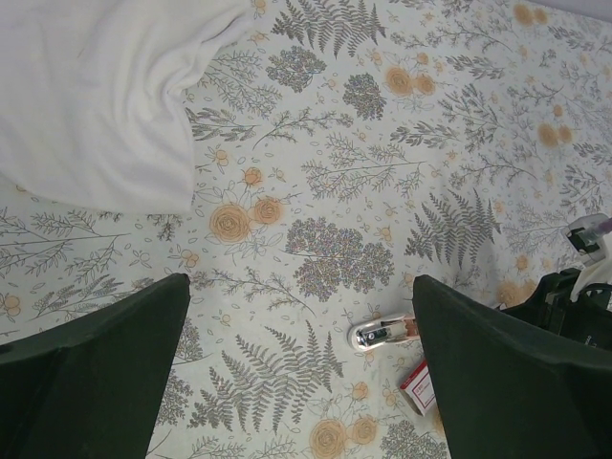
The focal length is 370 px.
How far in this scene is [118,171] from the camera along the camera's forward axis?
32.0 cm

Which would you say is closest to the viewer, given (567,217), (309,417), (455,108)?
(309,417)

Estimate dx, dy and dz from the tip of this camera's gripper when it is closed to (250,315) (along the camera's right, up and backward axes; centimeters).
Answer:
(-5.3, -6.0, -21.5)

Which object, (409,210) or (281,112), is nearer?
(281,112)

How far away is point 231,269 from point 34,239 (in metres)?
0.17

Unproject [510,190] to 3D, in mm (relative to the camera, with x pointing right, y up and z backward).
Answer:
(279, 61, -511)

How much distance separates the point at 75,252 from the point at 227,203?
0.14 m

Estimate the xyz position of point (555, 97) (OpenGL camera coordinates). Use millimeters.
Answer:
(389, 217, -579)

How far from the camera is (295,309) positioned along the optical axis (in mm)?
381

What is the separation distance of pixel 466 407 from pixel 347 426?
31.5cm

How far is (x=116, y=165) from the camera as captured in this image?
32.1 centimetres

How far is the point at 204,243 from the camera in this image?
0.36 meters

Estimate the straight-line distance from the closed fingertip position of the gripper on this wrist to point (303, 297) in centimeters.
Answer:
24.1

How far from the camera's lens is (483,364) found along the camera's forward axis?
0.09 metres

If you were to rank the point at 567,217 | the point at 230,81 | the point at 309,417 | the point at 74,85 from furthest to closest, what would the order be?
the point at 567,217
the point at 230,81
the point at 309,417
the point at 74,85

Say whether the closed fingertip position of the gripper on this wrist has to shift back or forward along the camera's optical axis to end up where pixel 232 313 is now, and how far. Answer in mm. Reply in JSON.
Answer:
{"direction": "forward", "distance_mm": 210}

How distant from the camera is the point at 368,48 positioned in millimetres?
469

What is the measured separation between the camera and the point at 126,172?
323 mm

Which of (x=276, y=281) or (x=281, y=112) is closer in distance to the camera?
(x=276, y=281)

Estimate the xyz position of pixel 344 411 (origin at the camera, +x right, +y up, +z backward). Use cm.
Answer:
(3.7, -18.2, -38.0)

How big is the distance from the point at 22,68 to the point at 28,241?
149 millimetres

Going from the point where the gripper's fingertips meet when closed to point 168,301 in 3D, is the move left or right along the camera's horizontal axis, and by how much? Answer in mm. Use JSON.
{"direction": "left", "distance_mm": 45}

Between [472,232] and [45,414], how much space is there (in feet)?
1.59

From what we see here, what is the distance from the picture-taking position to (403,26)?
1.624 feet

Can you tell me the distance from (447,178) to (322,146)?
0.567ft

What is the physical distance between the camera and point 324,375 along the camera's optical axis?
0.38m

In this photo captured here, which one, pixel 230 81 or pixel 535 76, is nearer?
pixel 230 81
